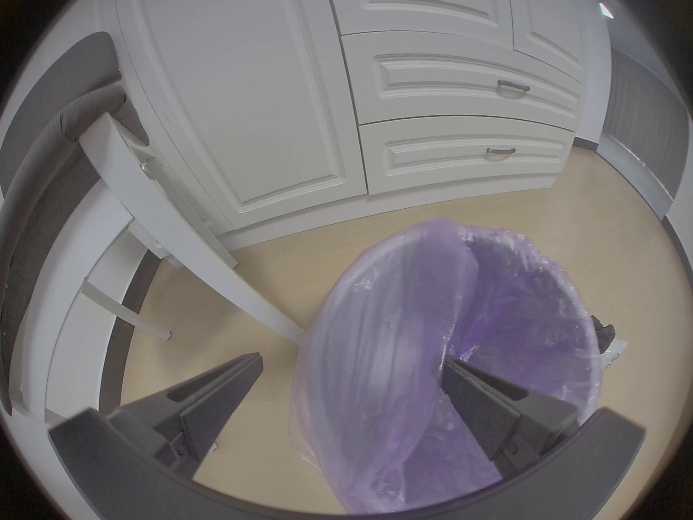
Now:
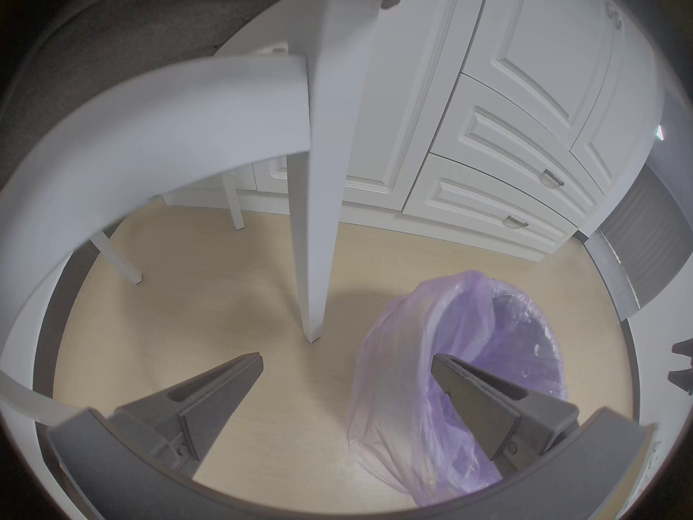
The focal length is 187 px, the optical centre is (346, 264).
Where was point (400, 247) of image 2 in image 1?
[383, 228]
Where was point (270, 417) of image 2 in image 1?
[285, 426]
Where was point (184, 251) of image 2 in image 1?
[197, 301]
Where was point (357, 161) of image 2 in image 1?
[299, 167]
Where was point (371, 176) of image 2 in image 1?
[319, 174]
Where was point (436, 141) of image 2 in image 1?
[359, 110]
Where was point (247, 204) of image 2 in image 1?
[233, 244]
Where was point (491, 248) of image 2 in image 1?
[488, 192]
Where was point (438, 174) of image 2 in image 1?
[382, 141]
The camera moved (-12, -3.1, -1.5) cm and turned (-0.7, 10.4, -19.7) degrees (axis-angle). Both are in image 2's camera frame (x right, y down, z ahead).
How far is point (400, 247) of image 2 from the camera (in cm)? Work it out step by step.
Match in image 1: (383, 228)
Lens distortion: small
With the camera's turn undone = (383, 228) rotated by (0.7, -10.4, 19.7) degrees = (359, 235)
Parallax in x = 359 - 400 = -41 px
Pixels from centre = 359 - 346 = 13 px
Depth = (focal length × move right - pixels from centre × move ahead) / parallax = (187 × (-12) - 13 × (-1.5)) / (-41) = (-2244 - (-19.5)) / (-41) = -2224.5 / (-41) = 54.3 cm
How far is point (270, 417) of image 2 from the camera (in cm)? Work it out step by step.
Match in image 1: (285, 426)
Lens distortion: too large to triangulate
Depth by eye ≈ 25.6 cm
